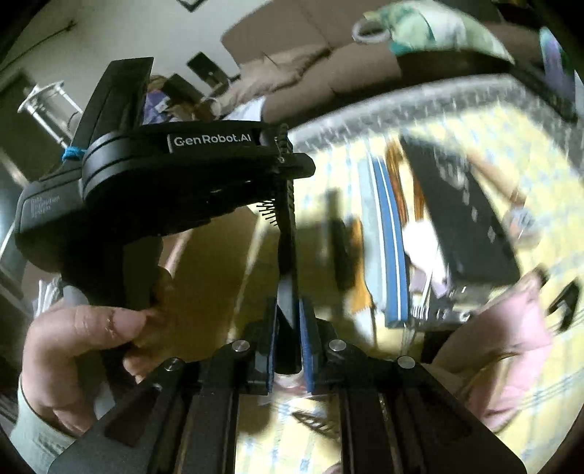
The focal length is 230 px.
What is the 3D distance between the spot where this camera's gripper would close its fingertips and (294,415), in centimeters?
10.2

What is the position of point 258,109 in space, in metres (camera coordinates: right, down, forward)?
(-0.117, -0.559, 0.827)

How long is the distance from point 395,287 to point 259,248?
0.178 meters

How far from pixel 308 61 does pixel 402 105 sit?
2.567 ft

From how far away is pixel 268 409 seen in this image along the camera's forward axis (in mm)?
154

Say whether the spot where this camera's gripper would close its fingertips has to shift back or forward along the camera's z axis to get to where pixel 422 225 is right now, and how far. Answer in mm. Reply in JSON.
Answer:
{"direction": "forward", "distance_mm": 20}

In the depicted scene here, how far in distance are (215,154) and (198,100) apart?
1871mm

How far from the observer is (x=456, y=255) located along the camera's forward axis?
102mm

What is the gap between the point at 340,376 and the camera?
0.217 feet

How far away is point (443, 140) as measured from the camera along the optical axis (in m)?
0.195

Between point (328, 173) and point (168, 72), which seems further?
point (168, 72)

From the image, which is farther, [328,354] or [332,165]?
[332,165]

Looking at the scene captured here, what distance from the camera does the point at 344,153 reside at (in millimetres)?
287

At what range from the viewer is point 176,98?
130.2 cm

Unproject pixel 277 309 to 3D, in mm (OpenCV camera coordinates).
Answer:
(-5, 34, 111)

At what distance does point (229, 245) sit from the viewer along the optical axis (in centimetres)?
25.8

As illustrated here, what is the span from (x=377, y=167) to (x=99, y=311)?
24.2 cm

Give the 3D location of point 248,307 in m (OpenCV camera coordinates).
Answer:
(-0.041, 0.070, 0.233)

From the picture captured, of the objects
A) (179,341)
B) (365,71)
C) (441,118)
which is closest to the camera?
(179,341)

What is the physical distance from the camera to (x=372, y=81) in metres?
0.601

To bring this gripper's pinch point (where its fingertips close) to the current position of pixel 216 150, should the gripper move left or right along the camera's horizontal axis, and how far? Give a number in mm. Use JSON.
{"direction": "left", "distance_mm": 30}

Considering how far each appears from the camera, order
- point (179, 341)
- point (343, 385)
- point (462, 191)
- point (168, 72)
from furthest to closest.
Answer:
point (168, 72), point (179, 341), point (462, 191), point (343, 385)

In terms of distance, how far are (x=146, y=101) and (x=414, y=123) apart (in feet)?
6.094

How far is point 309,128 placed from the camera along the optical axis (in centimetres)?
39.7

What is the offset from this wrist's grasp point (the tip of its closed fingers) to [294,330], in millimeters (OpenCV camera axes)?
(3, 8, -20)

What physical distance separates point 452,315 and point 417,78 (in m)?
0.818

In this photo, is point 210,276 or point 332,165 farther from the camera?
point 332,165
